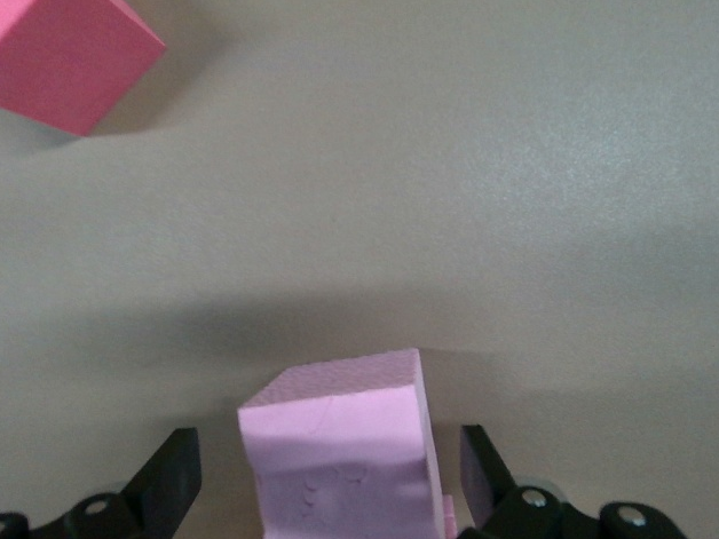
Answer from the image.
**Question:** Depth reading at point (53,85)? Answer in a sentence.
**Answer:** It's 181 millimeters away.

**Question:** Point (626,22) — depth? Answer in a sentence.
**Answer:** That's 179 millimeters.

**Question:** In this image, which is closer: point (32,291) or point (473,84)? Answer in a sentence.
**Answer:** The closer one is point (473,84).

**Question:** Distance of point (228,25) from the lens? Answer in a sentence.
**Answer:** That's 201 millimeters.

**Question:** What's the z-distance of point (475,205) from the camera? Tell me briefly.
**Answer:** Roughly 190 millimeters.

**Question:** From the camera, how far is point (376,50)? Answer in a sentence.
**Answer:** It's roughly 193 millimeters from the lens.

